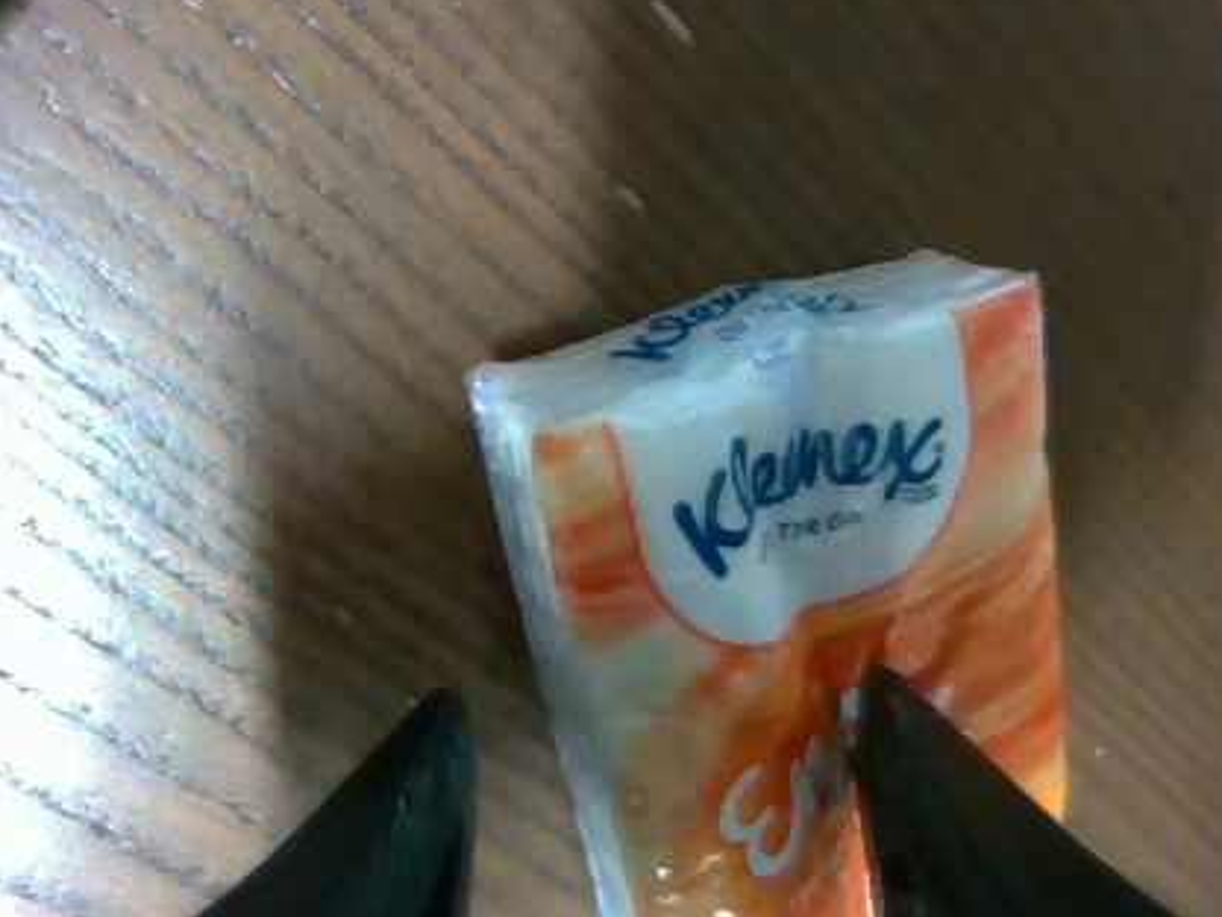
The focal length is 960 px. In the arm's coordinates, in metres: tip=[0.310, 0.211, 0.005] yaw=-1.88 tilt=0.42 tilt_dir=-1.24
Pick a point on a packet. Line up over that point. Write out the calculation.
Packet: at (771, 465)
Going straight down, the gripper lands at: (638, 763)
Gap right in the image ≈ 0.008 m
Gap up in the image ≈ 0.032 m
Image right, in the arm's axes = (cos(yaw), sin(yaw)) = (cos(-1.88), sin(-1.88)) = (-0.304, -0.953)
Image up, in the arm's axes = (-sin(yaw), cos(yaw)) = (0.953, -0.304)
Move = gap right * image right + gap up * image up = 0.008 * (-0.304, -0.953) + 0.032 * (0.953, -0.304) = (0.028, -0.017) m
Goal = tip + move = (0.310, 0.211) + (0.028, -0.017) = (0.338, 0.194) m
Distance to move = sqrt(0.028^2 + (-0.017)^2) = 0.033 m
Lined up before the move (within 0.02 m)? 0.033 >= 0.02, so no
